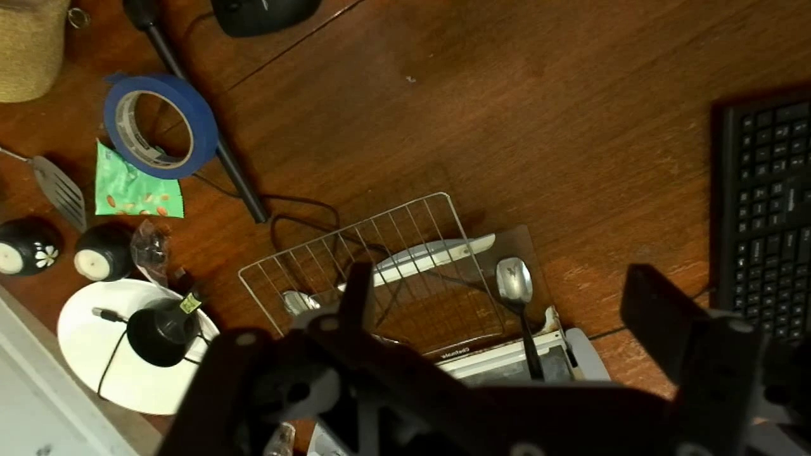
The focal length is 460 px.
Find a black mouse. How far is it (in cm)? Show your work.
Position in the image: (249, 21)
Edges: (217, 18), (306, 18)
Size in pixels = 306 - 217 = 89 px
Real size ≈ 8.2 cm
Distance from the camera = focal length * real size / size in pixels = 460 * 8.2 / 89 = 42.4 cm
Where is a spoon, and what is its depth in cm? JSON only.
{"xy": [514, 279], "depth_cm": 53.1}
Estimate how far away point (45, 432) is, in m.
1.55
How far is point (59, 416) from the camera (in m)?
1.60
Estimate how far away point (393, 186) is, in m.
0.54
